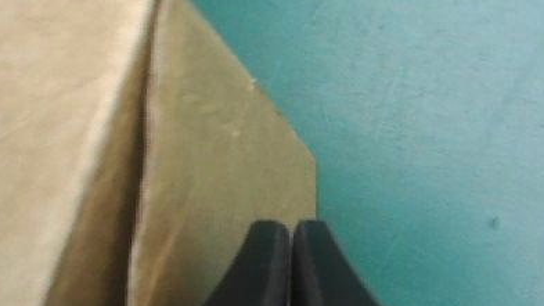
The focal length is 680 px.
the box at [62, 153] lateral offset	Left by 0.03 m.
